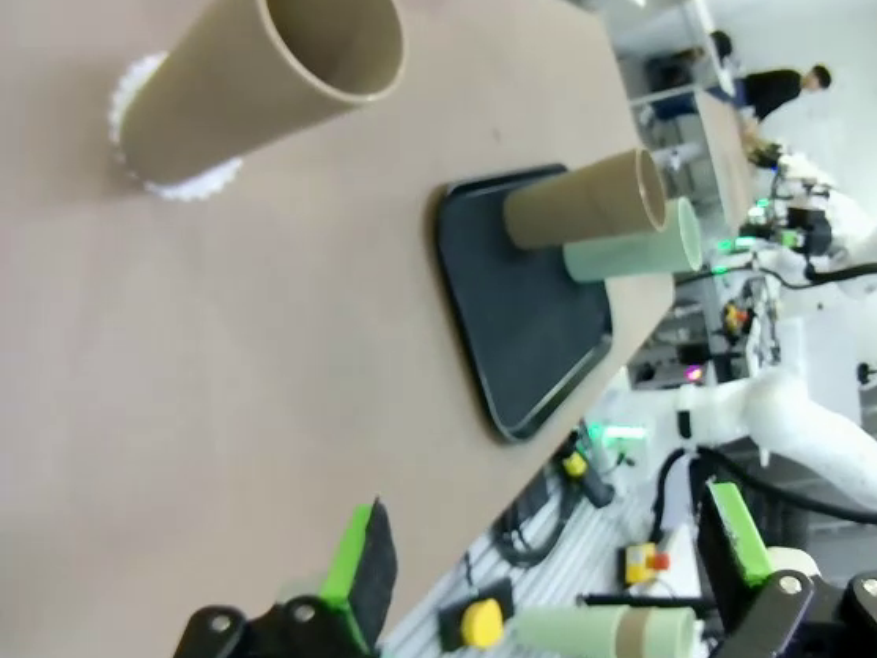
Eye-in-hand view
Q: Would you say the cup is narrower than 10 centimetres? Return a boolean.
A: True
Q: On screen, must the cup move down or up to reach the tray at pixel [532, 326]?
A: Down
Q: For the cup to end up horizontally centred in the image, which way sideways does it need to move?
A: Left
